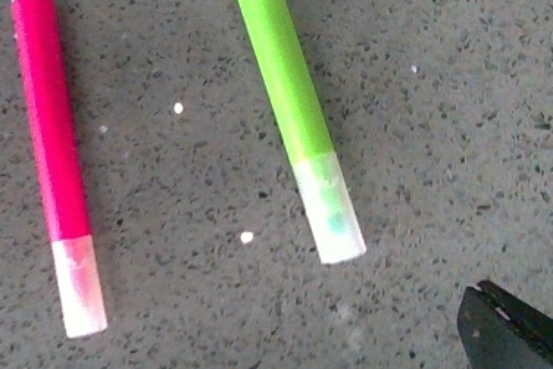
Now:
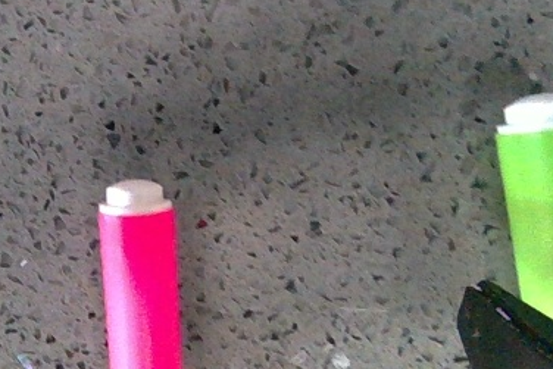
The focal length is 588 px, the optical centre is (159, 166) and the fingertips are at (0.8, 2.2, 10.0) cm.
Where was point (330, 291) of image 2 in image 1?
[144, 34]
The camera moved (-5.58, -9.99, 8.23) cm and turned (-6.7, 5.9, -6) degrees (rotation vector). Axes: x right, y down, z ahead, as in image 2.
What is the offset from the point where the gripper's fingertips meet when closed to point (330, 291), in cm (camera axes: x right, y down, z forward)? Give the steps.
Match in image 1: (144, 34)
Lens distortion: small
Corrected for the turn = (144, 34) rotated by (6.7, -5.9, 6) degrees = (100, -46)
Shift in y = -46 - 291 = -337 px
Pixels from centre = -46 - 166 = -212 px
Depth = (focal length · move down - pixels from centre · move ahead) / shift = (588 · (-9.99) - (-212) · 8.23) / (-337) = (-5874.12 - (-1744.76)) / (-337) = -4129.36 / (-337) = 12.3 cm
Right of the camera = (x - centre x) · depth / focal length = (330 - 159) · 12.3 / 588 = 3.6 cm
Down from the camera = (y - centre y) · depth / focal length = (291 - 166) · 12.3 / 588 = 2.6 cm
From the fingertips = (right, down, depth) - fingertips = (3.6, 2.6, 12.3) - (0.8, 2.2, 10.0) = (2.8, 0.4, 2.3) cm
Between the fingers? no
